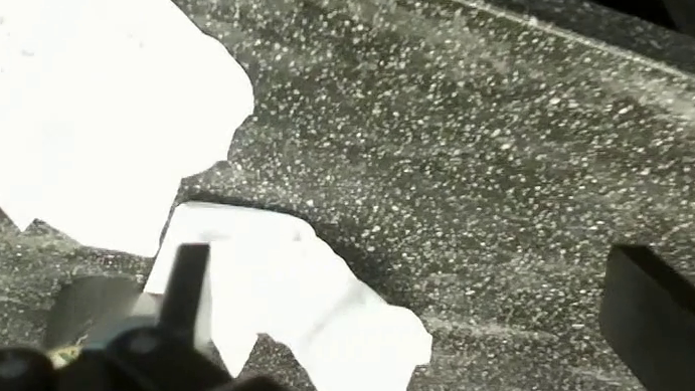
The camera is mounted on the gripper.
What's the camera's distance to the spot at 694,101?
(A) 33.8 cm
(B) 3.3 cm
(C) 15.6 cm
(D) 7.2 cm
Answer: (A)
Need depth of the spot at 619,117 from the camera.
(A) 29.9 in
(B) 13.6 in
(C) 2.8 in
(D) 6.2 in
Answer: (B)
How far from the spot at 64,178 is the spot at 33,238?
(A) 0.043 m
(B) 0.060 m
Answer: (B)
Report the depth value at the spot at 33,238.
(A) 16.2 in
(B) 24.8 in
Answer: (A)
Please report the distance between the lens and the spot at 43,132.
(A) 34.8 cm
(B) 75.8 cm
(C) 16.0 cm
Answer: (A)
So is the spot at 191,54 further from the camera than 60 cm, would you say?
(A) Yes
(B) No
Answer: (B)
